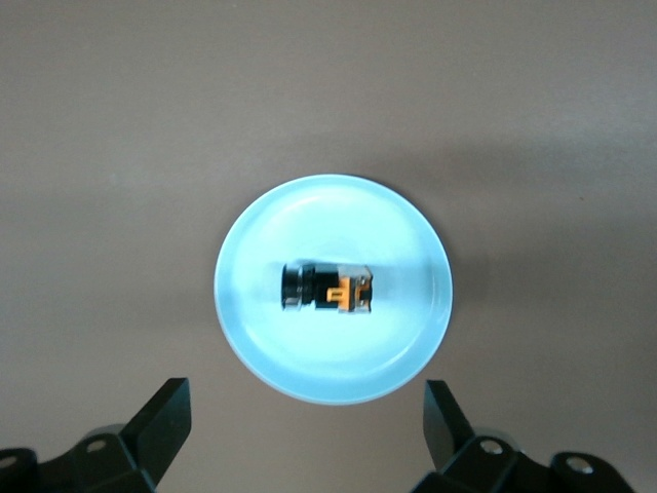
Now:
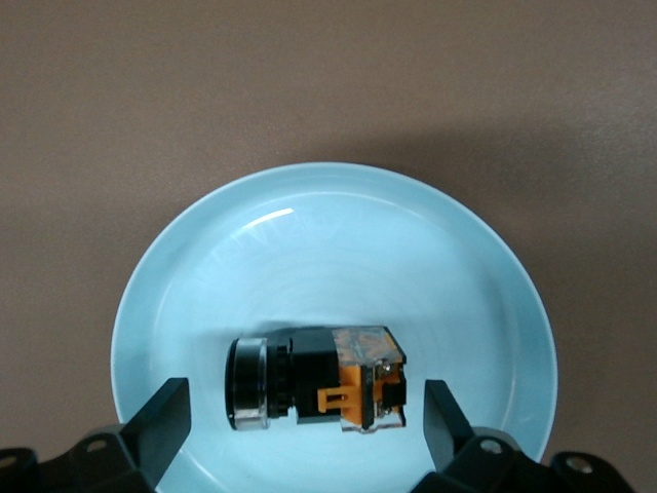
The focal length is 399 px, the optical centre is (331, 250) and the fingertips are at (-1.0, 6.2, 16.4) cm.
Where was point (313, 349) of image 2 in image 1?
[326, 271]
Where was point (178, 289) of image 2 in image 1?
[253, 237]
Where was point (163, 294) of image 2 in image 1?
[244, 240]
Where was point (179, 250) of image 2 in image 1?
[256, 216]
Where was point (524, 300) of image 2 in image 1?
[439, 258]
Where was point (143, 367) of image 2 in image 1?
[231, 279]
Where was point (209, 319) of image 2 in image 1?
[269, 256]
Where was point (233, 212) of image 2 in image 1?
[286, 197]
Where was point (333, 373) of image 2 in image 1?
[335, 281]
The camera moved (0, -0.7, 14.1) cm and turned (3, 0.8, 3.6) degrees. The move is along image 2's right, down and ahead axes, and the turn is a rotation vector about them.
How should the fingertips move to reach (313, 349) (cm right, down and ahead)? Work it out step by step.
Match in image 1: (326, 271)
Lens distortion: small
Corrected for the turn = (326, 271) rotated by (-3, -0.8, -3.6) degrees = (322, 292)
Parallax in y = 292 − 349 = -57 px
Pixels from centre = 292 − 250 = 42 px
Depth = (focal length × move down − pixels from centre × move ahead) ÷ parallax = (399 × (-0.7) − 42 × 14.1) ÷ (-57) = (-279.3 − 592.2) ÷ (-57) = -871.5 ÷ (-57) = 15.3 cm
Right of the camera = (x − centre x) × depth ÷ focal length = (313 − 331) × 15.3 ÷ 399 = -0.7 cm
Down from the camera = (y − centre y) × depth ÷ focal length = (349 − 250) × 15.3 ÷ 399 = 3.8 cm
Offset = (right, down, depth) − fingertips = (-0.7, 3.8, 15.3) − (-1.0, 6.2, 16.4) = (0.3, -2.4, -1.1) cm
Would the fingertips close on that exact spot? no
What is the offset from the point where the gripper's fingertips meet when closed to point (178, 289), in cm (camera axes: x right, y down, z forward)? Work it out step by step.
Match in image 1: (253, 237)
Lens distortion: small
Corrected for the turn = (253, 237) rotated by (-3, -0.8, -3.6) degrees = (247, 263)
Parallax in x = 247 − 178 = 69 px
Pixels from centre = 247 − 331 = -84 px
Depth = (focal length × move right − pixels from centre × move ahead) ÷ parallax = (399 × 0 − (-84) × 14.1) ÷ 69 = (0 − (-1184.4)) ÷ 69 = 1184.4 ÷ 69 = 17.2 cm
Right of the camera = (x − centre x) × depth ÷ focal length = (178 − 331) × 17.2 ÷ 399 = -6.6 cm
Down from the camera = (y − centre y) × depth ÷ focal length = (289 − 250) × 17.2 ÷ 399 = 1.7 cm
Offset = (right, down, depth) − fingertips = (-6.6, 1.7, 17.2) − (-1.0, 6.2, 16.4) = (-5.6, -4.5, 0.8) cm
Would the fingertips close on that exact spot? no
